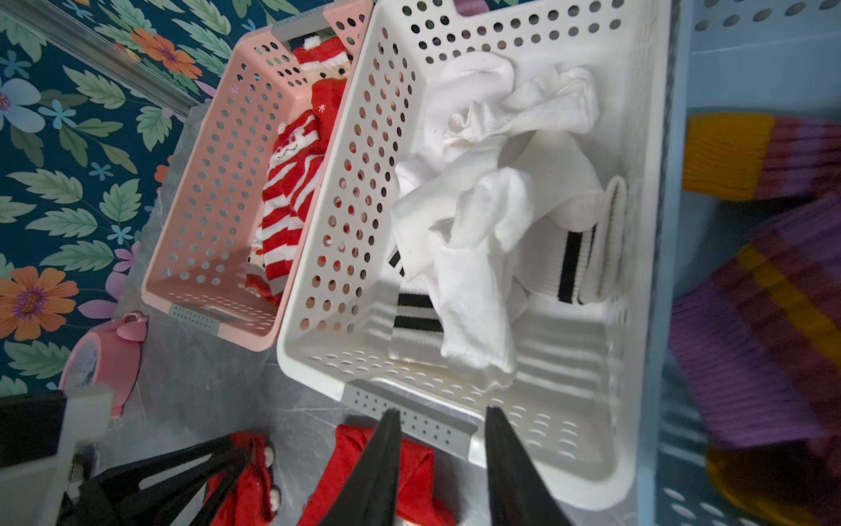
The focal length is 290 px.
To aim the arm at the white sock at x=553, y=103, jog it 8.5 cm right and 8.5 cm up.
To point straight at the blue basket at x=754, y=53, the robot's hand shifts in its camera picture up.
Lining my fingers up with the blue basket at x=754, y=53 takes a sideways move of 21.5 cm right.
To center on the white basket at x=570, y=402, the arm must translate right.
From the look of it, the white basket at x=570, y=402 is 19.4 cm from the camera.
